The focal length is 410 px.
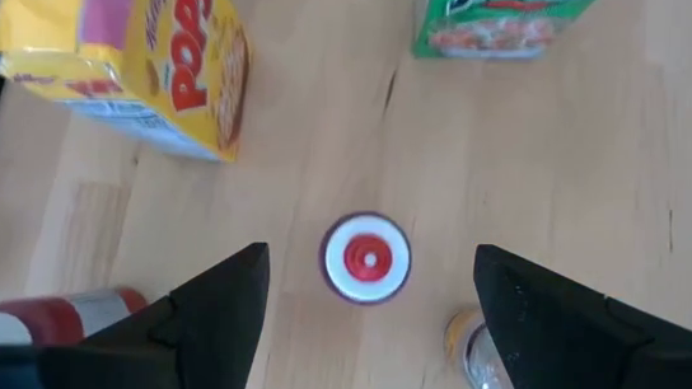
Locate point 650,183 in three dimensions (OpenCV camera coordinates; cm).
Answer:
(17.1, -0.6, 23.3)

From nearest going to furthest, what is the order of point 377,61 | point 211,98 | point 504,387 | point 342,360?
point 504,387 < point 211,98 < point 342,360 < point 377,61

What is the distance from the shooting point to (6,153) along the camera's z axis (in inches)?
9.37

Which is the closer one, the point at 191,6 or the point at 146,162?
the point at 191,6

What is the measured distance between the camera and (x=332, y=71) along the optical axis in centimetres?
24.4

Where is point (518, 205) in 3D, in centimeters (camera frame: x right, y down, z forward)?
(9.6, 0.6, 23.1)

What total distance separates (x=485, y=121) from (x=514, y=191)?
0.043 m

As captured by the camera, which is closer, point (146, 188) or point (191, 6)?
point (191, 6)

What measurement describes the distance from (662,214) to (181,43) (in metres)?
0.259

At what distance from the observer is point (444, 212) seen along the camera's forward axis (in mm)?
231

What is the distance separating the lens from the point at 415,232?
0.229 meters

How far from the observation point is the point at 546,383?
7.8 cm

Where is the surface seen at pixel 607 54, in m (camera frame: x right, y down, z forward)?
(0.154, -0.083, 0.245)

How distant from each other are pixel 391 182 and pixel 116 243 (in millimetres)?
158

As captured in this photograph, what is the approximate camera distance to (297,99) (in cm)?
24.1

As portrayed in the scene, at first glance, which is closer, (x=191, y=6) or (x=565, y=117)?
(x=191, y=6)

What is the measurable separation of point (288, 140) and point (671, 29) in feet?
0.777

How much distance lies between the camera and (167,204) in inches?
9.14

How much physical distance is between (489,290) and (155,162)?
203 mm

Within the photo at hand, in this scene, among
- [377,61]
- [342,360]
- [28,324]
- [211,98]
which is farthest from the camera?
[377,61]

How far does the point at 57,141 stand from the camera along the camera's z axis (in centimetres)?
23.9

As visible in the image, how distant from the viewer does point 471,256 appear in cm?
22.7
